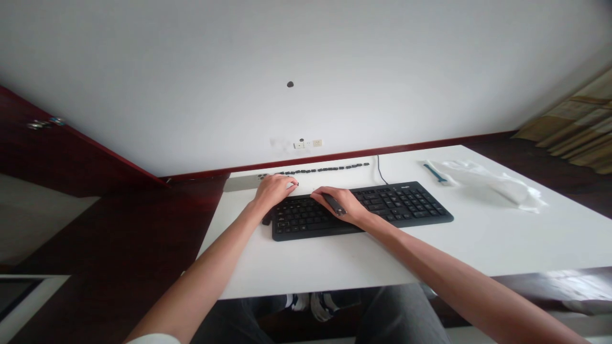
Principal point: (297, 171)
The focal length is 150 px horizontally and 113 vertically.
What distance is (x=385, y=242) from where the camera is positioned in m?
0.29

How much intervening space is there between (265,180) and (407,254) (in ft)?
1.18

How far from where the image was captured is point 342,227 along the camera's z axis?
354 millimetres

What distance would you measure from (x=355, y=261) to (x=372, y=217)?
0.392 feet

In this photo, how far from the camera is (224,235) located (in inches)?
12.31

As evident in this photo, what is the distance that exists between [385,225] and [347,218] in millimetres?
74

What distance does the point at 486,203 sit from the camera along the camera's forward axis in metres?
0.38

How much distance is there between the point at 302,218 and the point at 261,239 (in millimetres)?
120

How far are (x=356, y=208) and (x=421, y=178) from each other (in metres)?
0.29

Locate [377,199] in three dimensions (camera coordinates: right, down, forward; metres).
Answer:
(0.213, 0.099, 0.394)

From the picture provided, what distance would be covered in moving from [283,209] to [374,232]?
0.22 metres

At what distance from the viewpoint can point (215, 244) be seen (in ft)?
0.97

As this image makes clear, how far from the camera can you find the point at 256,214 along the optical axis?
0.34 meters

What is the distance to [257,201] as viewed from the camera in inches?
14.32

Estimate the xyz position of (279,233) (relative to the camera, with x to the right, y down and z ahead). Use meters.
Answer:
(-0.046, 0.204, 0.366)

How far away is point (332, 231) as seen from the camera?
13.81 inches

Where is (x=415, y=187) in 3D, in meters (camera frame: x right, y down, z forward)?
(0.325, 0.059, 0.408)

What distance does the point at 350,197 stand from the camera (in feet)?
1.13
